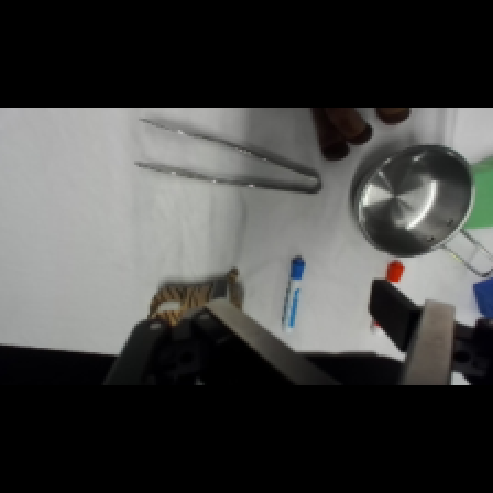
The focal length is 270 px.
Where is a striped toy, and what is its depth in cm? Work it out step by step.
Location: (199, 296)
Endpoints: (150, 307), (241, 289)
Size in pixels = √((241 - 150)² + (307 - 289)²) = 93 px
True size ≈ 13.1 cm
Depth = focal length · true size / size in pixels = 270 · 13.1 / 93 = 38.0 cm
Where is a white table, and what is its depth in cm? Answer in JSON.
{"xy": [89, 221], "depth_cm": 37.6}
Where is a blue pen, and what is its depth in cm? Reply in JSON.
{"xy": [293, 291], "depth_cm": 39.7}
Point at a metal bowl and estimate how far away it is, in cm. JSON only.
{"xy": [412, 199], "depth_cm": 34.6}
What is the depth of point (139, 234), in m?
0.38
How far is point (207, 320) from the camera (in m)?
0.10
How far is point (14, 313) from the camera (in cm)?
43.6
